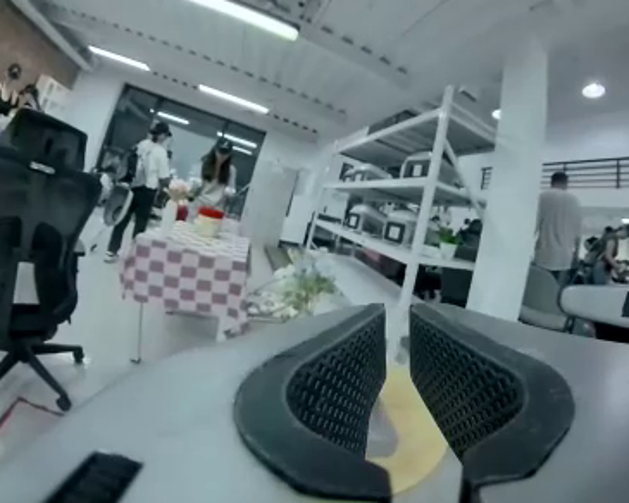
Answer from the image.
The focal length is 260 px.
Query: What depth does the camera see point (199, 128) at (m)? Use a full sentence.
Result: The range from the camera to point (199, 128) is 5.098 metres.
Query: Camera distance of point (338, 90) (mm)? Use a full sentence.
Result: Point (338, 90) lies at roughly 3392 millimetres from the camera.
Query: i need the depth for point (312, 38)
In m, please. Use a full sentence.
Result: Point (312, 38) lies at roughly 2.091 metres from the camera.
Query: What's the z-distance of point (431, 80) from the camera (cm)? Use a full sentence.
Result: Seen from the camera, point (431, 80) lies at a depth of 234.3 centimetres.
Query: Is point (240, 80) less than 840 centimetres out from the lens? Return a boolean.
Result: True
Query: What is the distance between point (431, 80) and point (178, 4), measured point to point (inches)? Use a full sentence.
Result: Between point (431, 80) and point (178, 4), the distance is 125.6 inches.
